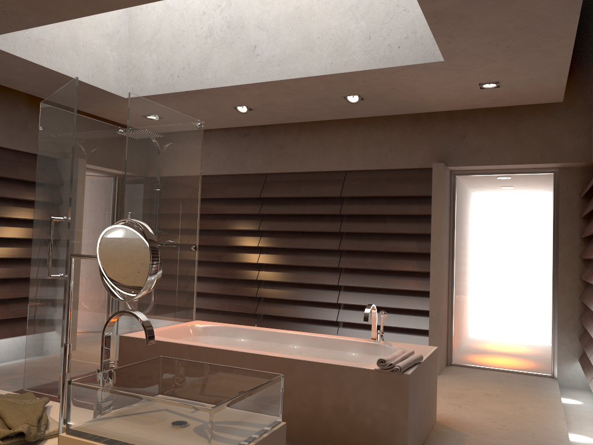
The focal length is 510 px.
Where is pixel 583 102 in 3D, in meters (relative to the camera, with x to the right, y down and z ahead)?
(2.60, -1.08, 4.65)

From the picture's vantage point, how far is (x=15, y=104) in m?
4.98

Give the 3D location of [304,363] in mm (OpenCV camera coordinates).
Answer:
(48, 812, 2956)

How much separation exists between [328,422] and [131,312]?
1870 mm

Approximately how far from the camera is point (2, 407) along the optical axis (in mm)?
1480

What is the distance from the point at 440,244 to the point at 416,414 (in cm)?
226

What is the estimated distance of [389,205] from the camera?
531 centimetres

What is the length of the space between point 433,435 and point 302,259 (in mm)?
2724

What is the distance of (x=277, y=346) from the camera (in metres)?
3.76

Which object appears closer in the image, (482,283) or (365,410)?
(365,410)

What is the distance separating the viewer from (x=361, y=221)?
544 centimetres

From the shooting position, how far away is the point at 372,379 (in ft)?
9.15

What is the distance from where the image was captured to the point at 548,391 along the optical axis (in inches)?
172

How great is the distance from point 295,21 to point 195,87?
3.46 ft

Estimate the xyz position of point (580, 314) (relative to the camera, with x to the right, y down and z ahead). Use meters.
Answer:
(2.64, 0.86, 4.78)

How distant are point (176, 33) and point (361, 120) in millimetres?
2074

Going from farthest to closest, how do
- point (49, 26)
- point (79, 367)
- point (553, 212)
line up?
1. point (553, 212)
2. point (79, 367)
3. point (49, 26)

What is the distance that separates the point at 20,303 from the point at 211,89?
283cm

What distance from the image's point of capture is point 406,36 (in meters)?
3.76

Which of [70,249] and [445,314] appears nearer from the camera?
[70,249]

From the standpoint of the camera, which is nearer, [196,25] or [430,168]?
[196,25]

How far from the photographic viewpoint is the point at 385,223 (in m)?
5.31

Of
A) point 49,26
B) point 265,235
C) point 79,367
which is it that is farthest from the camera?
point 265,235
